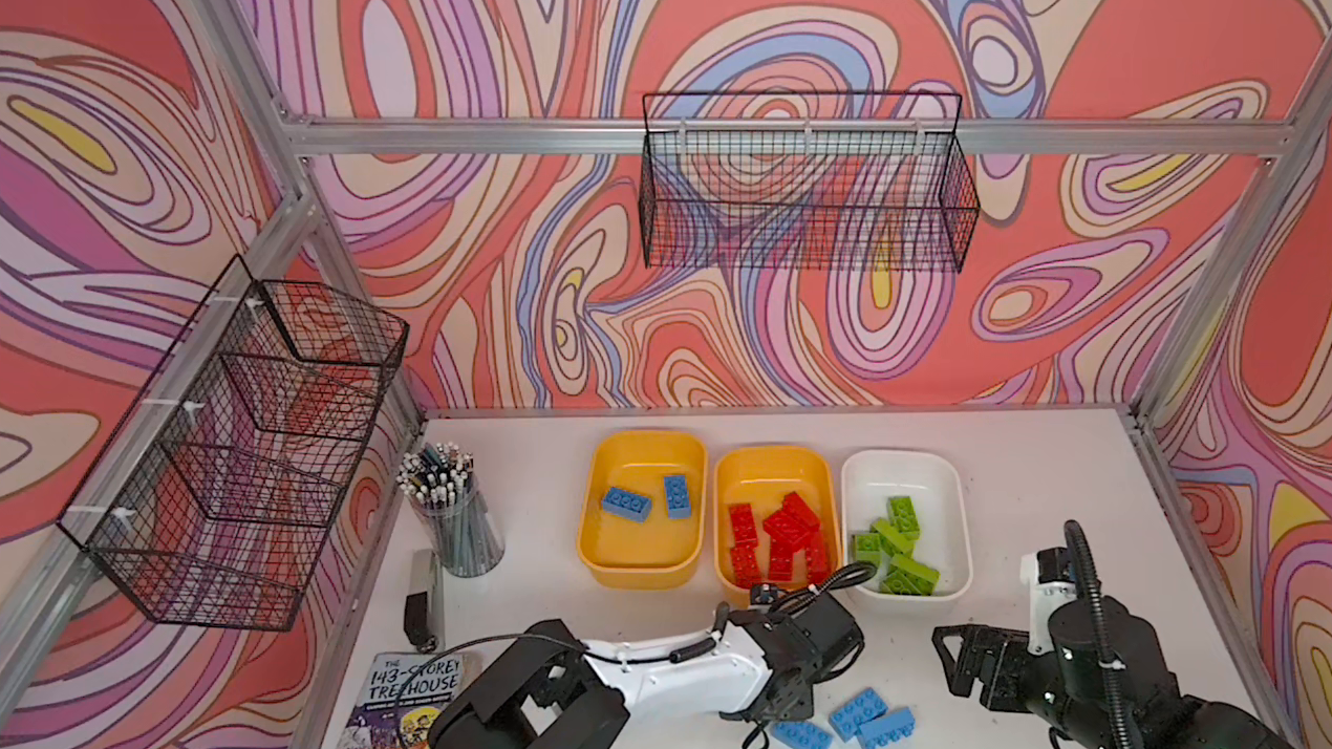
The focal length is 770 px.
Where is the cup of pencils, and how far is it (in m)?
(438, 482), 0.915 m
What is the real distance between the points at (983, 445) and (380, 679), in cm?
91.5
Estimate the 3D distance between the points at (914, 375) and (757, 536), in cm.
39.7
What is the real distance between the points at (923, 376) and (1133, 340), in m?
0.325
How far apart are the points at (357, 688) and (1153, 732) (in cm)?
84.7
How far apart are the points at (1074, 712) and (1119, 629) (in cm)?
9.5
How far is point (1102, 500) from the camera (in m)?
1.135
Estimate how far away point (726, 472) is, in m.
1.095
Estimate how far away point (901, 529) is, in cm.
106.9
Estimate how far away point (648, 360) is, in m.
1.217
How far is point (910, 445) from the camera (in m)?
1.213
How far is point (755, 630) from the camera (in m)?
0.666
